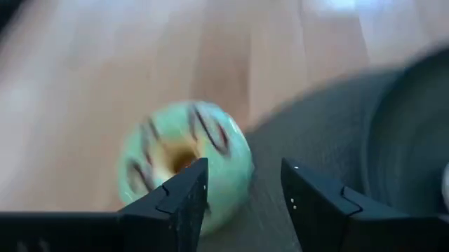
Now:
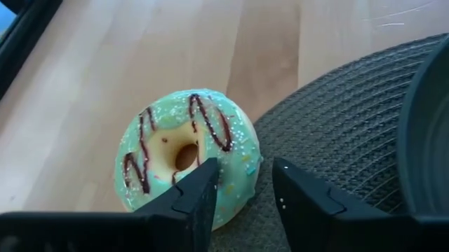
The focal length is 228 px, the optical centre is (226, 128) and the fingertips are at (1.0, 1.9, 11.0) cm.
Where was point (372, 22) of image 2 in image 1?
[308, 56]
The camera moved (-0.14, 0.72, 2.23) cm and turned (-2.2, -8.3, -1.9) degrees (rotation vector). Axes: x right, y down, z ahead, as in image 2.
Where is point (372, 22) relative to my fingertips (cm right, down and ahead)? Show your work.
In image 1: (308, 56)
Lens distortion: small
With the camera's turn undone = (308, 56) rotated by (2.2, 8.3, 1.9) degrees = (352, 45)
Shift in y = 45 - 22 = 23 px
Pixels from centre = 45 - 128 = -83 px
Depth = (focal length · move down - pixels from centre · move ahead) / shift = (228 · 0.72 - (-83) · 2.23) / 23 = (164.16 - (-185.09)) / 23 = 349.25 / 23 = 15.2 cm
Right of the camera ≈ 9.9 cm
Down from the camera ≈ -7.2 cm
Offset = (right, down, depth) - fingertips = (9.9, -7.2, 15.2) - (1.0, 1.9, 11.0) = (8.9, -9.1, 4.2) cm
Between the fingers? no
